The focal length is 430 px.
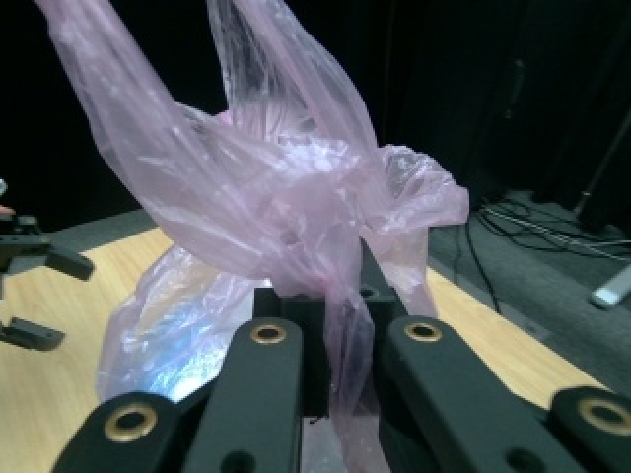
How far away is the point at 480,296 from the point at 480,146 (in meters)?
0.55

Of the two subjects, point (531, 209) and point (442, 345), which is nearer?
point (442, 345)

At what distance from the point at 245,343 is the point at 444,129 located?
1716 millimetres

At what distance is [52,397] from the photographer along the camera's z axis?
39.2 centimetres

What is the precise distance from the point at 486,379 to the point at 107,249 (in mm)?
594

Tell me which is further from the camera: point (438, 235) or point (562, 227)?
point (562, 227)

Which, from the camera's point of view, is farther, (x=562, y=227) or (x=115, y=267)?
(x=562, y=227)

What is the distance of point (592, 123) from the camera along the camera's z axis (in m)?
1.93

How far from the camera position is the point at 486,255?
5.935ft

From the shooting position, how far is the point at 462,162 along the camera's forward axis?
166.9 centimetres

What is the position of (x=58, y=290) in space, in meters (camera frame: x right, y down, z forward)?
(-0.313, 0.066, 0.498)

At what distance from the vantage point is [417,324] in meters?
0.07

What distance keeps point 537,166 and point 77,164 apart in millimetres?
2014

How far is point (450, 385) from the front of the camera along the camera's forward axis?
2.35 inches

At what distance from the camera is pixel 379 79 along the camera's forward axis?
1603mm

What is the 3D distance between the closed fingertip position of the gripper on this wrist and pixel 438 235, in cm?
184.0

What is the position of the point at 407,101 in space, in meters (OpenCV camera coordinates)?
(0.362, -0.537, 1.732)

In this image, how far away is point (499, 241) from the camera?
189.8 cm

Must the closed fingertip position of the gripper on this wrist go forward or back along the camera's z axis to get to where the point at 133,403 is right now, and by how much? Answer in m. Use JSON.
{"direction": "back", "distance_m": 0.057}

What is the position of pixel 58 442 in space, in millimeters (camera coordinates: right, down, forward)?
(-228, 183, 362)

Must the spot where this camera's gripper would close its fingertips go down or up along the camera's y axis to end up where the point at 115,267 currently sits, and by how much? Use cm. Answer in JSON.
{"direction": "down", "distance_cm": 3.4}

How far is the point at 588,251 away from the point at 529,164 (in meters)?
0.49

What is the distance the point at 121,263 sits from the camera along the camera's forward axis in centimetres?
55.0

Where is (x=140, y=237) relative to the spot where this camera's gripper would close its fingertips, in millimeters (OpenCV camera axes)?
(-250, -5, 483)

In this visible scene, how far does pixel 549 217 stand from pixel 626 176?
1.088ft

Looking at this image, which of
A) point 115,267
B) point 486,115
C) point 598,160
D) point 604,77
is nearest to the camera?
point 115,267

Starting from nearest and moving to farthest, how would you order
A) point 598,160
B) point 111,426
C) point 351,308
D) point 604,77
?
point 111,426 → point 351,308 → point 604,77 → point 598,160
